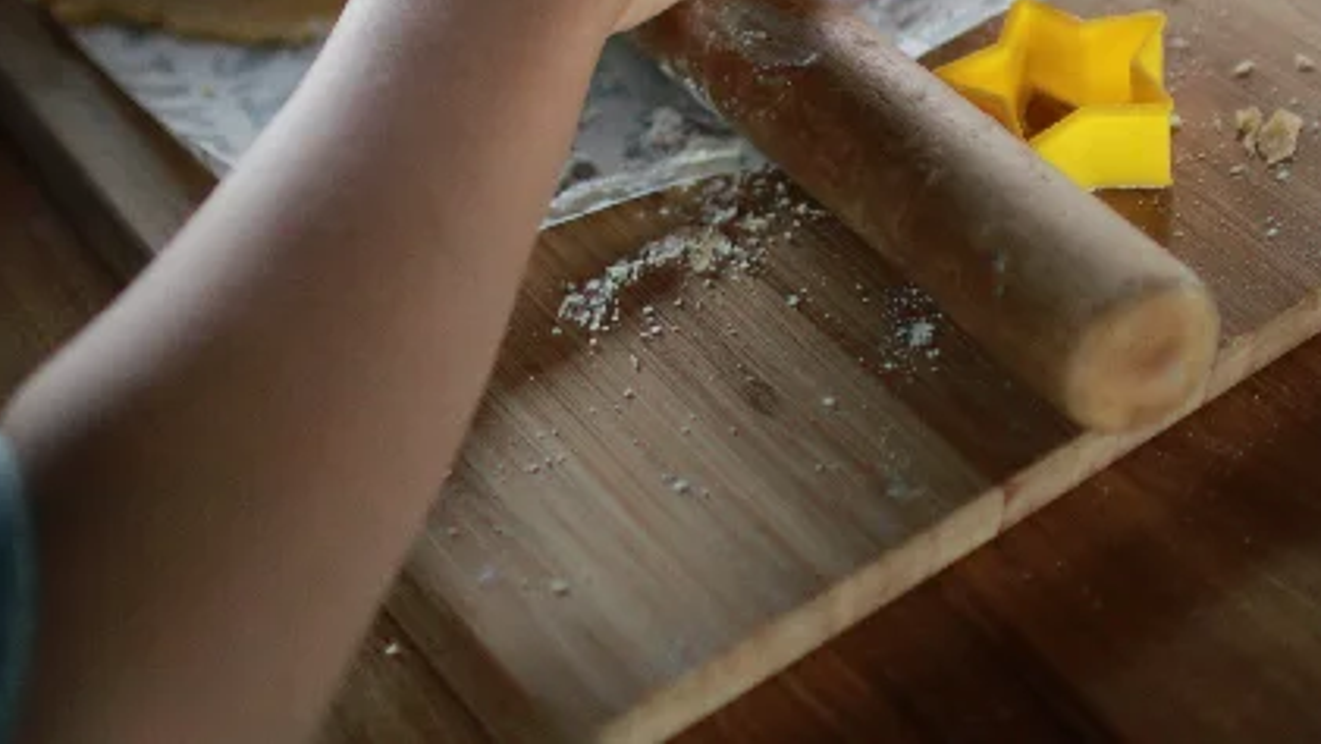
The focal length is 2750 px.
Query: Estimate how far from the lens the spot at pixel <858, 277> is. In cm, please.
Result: About 64.1cm from the camera.
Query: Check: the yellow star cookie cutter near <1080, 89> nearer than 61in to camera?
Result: yep
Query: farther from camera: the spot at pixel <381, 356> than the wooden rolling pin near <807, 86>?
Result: nope
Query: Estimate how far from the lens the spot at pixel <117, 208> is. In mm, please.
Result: Around 681mm.
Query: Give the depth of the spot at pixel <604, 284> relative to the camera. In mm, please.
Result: About 647mm from the camera.
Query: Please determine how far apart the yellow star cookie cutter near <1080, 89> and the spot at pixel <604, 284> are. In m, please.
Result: Around 0.131m.
